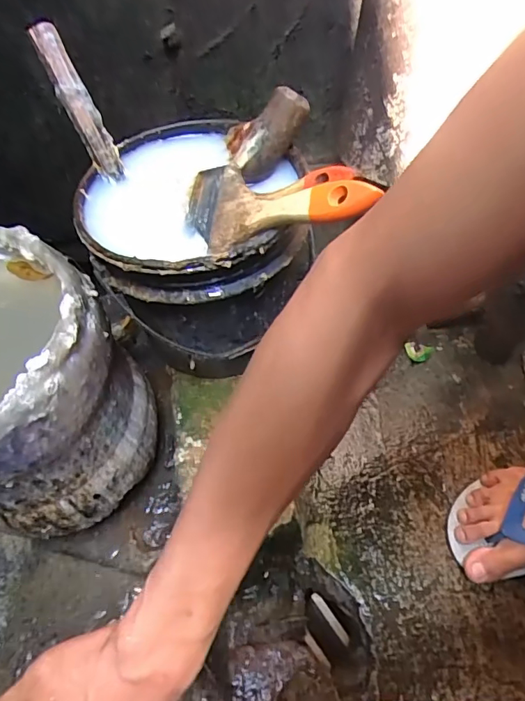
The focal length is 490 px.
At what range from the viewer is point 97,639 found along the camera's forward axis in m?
0.30

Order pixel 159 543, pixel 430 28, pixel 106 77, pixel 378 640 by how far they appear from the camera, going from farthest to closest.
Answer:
pixel 159 543 > pixel 106 77 > pixel 378 640 > pixel 430 28

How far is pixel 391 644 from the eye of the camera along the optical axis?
1.456 feet

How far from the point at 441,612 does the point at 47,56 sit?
607mm

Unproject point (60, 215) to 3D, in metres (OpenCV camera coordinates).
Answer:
(-0.249, -0.166, 0.601)

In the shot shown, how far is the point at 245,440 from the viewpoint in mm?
254

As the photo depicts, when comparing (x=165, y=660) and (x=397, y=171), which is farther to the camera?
(x=397, y=171)

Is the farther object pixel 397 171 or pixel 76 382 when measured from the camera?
pixel 397 171

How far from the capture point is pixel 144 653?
0.888 feet

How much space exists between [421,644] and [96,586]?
1.073ft

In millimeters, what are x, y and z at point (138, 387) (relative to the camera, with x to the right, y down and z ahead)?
(-141, 42, 554)

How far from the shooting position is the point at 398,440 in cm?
55.5

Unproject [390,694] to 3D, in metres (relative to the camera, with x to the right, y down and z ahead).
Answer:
(0.111, 0.299, 0.424)

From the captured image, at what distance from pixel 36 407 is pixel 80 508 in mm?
184

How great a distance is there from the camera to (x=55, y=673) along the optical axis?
0.952 ft

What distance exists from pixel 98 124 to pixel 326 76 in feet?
0.82

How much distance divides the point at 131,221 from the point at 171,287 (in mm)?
80

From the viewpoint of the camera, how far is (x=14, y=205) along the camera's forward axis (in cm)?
59.4

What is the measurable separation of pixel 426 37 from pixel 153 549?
588 mm

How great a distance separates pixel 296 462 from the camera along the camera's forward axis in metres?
0.27

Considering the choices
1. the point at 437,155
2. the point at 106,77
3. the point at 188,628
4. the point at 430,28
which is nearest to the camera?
the point at 437,155

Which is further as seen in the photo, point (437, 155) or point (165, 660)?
point (165, 660)

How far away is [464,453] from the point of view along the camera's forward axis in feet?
1.80
